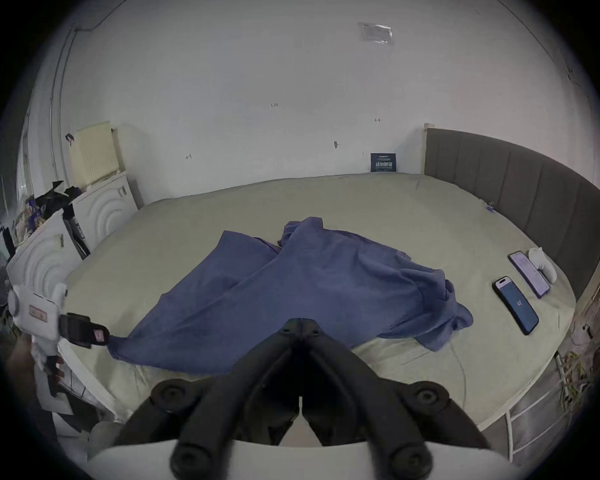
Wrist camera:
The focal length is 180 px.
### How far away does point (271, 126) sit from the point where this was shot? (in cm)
About 95.2 cm.

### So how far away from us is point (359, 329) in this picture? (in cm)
About 24.1 cm.

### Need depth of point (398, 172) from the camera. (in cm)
About 99.2 cm.

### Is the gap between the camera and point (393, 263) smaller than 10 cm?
No.

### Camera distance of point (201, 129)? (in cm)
About 94.0 cm.

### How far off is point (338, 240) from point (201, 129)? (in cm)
About 115.3 cm.

